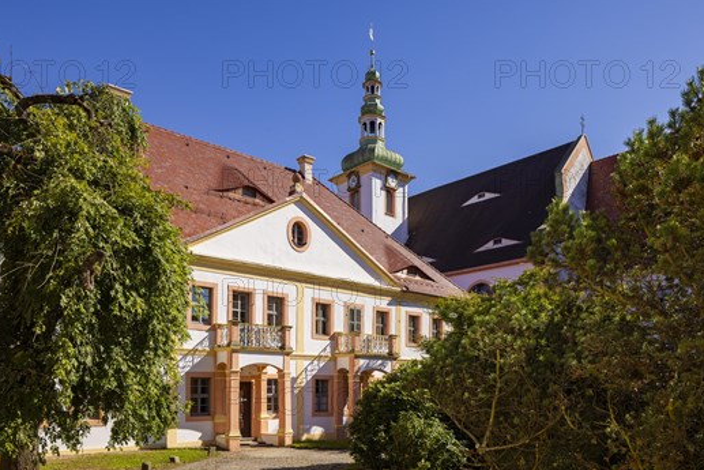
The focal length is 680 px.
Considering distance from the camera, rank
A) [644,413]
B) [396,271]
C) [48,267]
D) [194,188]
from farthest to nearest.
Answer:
[396,271] > [194,188] > [48,267] > [644,413]

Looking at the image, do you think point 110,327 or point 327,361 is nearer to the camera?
point 110,327

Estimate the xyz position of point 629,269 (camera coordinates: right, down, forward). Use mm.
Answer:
(2899, 355, 7120)

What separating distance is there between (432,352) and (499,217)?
103 feet

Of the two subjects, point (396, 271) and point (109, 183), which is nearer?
point (109, 183)

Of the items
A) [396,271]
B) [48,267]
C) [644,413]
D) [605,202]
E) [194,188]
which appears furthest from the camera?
[605,202]

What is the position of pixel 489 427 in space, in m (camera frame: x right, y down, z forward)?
(1.61, 2.25, 8.04)

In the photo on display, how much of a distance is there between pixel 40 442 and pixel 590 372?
9.85 metres

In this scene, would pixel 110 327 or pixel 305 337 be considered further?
pixel 305 337

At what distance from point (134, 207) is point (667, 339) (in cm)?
972

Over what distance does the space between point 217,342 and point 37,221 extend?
11987 millimetres

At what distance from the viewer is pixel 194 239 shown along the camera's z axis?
74.4 ft

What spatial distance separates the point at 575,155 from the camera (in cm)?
3751

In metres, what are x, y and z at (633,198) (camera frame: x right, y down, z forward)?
(2.91, -0.38, 7.02)

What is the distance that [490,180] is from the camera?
143 ft

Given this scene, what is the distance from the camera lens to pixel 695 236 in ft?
19.3

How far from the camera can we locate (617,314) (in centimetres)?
751

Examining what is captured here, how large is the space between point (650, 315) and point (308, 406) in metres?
20.3

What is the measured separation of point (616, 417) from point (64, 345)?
28.1ft

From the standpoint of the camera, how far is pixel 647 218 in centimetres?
708

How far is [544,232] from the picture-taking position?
732cm

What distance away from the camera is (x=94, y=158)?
506 inches

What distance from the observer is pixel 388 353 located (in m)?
27.4
